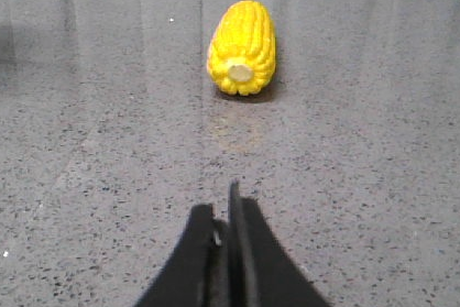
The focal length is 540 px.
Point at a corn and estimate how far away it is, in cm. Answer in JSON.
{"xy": [242, 47], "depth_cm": 38.5}
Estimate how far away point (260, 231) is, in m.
0.10
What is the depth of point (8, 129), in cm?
35.2
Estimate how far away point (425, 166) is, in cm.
31.8
